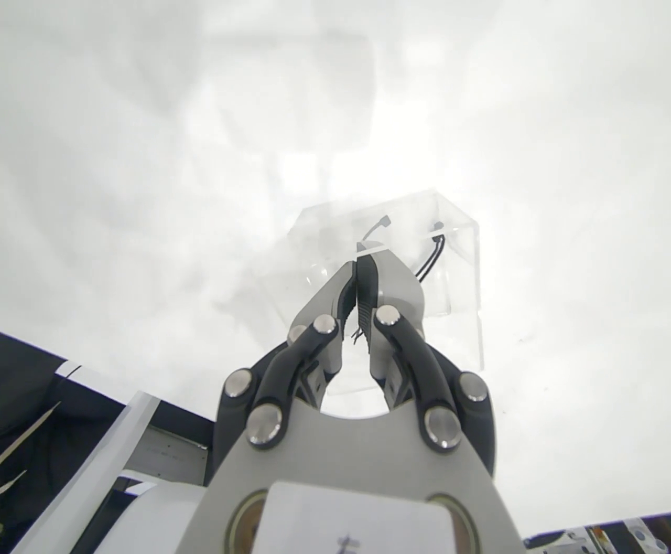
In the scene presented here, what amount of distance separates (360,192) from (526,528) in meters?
0.68

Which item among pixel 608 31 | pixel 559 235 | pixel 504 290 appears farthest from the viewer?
pixel 504 290

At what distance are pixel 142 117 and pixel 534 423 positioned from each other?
0.39 m

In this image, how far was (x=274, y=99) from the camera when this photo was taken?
106 millimetres

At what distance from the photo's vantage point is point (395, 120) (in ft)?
0.36

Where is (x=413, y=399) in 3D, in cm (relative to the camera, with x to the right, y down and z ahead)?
(1.6, 3.9, 6.5)

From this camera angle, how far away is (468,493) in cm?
4.7

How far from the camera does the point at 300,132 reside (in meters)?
0.11

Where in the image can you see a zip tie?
(378, 227)

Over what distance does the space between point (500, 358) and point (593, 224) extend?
0.384 feet

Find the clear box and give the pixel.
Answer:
(461, 294)

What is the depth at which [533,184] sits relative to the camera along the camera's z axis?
0.12 meters

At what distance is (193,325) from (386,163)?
0.584 feet

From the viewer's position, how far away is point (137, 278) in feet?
0.50

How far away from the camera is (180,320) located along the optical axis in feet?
0.56

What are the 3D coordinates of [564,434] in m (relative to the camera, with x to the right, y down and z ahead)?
(0.226, 0.189, 0.252)

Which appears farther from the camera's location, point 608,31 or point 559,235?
point 559,235

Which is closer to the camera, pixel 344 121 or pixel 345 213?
pixel 344 121

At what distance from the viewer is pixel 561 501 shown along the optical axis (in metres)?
0.36
